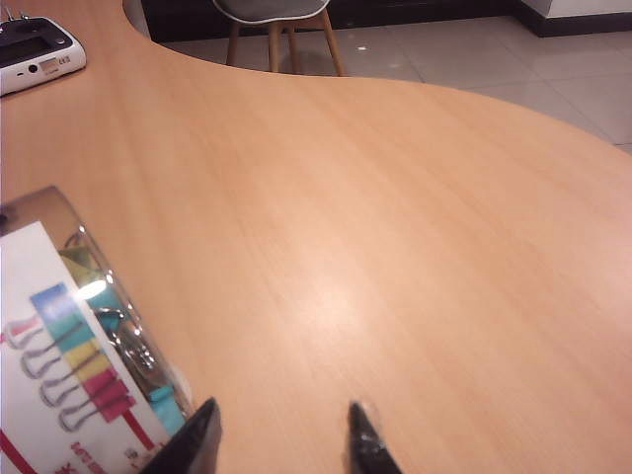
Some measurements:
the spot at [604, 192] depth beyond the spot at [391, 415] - 0.171 metres
